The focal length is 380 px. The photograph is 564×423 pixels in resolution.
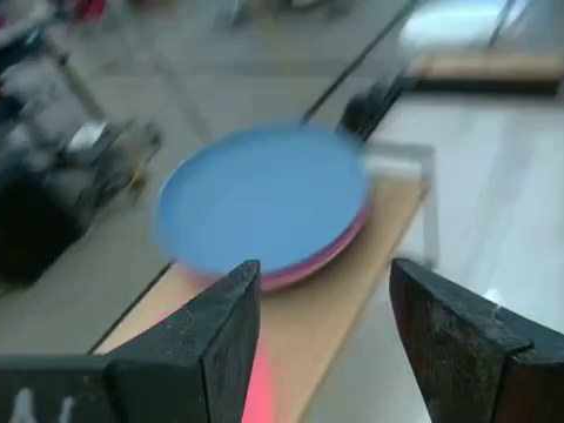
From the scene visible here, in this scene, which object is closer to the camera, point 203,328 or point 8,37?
point 203,328

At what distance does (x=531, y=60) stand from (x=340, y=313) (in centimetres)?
69.8

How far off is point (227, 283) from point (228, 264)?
22.8 centimetres

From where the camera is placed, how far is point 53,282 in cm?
209.2

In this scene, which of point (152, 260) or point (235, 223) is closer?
point (235, 223)

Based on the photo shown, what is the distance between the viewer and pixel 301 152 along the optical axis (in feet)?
1.326

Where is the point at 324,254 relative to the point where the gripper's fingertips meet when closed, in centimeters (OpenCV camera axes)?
(2.0, 1.3, 18.3)

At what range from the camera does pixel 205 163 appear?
399mm

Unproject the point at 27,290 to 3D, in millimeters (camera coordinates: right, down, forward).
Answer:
(-1396, 436, 2106)

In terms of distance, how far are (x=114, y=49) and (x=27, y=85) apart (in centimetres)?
198.1

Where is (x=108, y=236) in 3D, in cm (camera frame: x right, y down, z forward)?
(-101.1, 14.8, 224.3)

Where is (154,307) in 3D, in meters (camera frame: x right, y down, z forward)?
(-0.121, 0.091, 0.362)

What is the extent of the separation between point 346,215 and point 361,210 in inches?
0.51

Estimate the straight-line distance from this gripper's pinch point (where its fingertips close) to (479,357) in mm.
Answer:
51

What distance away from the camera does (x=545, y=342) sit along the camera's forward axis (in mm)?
59

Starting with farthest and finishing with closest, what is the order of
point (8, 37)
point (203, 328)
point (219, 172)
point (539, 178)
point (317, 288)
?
1. point (8, 37)
2. point (539, 178)
3. point (219, 172)
4. point (317, 288)
5. point (203, 328)

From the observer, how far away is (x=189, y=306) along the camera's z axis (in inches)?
2.97

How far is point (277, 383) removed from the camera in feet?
0.914

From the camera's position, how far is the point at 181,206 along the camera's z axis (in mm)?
370

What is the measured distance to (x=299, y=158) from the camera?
1.322 feet

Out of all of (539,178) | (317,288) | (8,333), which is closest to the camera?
(317,288)

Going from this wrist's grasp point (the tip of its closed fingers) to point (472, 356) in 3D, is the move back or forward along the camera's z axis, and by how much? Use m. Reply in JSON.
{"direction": "back", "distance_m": 0.044}

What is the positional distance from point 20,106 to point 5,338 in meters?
1.525

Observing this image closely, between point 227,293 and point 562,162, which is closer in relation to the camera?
point 227,293

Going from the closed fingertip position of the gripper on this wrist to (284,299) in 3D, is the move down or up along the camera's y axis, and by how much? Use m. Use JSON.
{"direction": "down", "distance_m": 0.054}

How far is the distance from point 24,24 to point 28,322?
1.985 m

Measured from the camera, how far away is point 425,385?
0.083 meters
